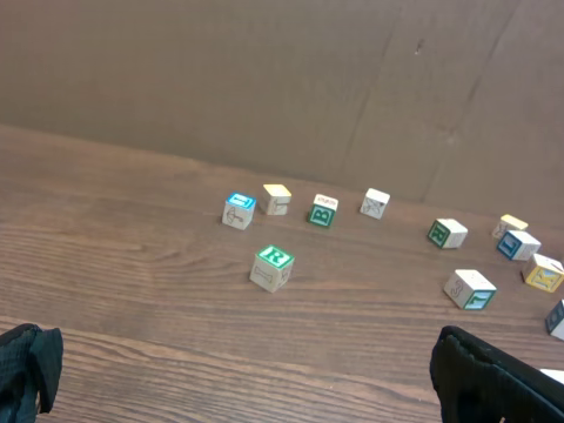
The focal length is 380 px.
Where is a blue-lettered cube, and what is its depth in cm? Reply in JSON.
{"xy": [239, 203], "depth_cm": 45.0}
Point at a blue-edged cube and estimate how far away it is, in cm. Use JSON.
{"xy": [469, 288], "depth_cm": 39.1}
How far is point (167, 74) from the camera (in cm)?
57.1
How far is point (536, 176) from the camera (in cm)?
59.2
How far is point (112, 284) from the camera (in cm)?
34.4
